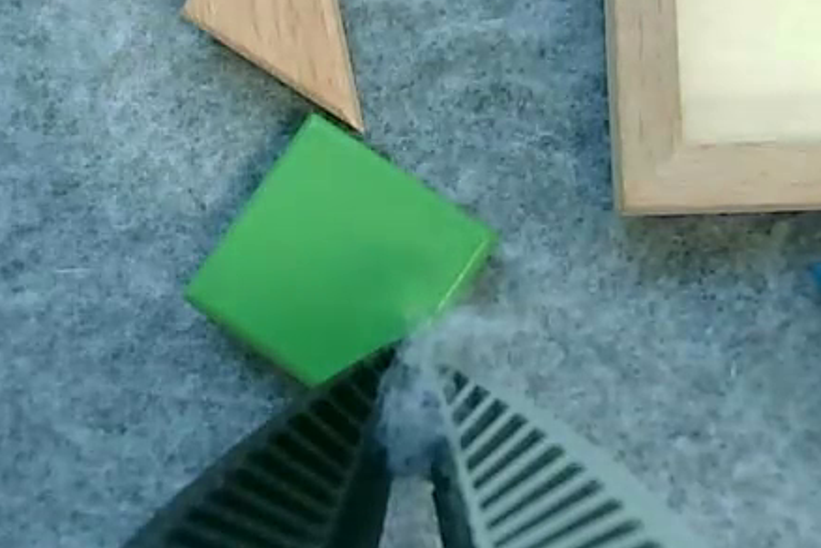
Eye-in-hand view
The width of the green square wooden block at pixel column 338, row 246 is 3.3 centimetres.
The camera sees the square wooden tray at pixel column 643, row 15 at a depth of 13.0 centimetres.
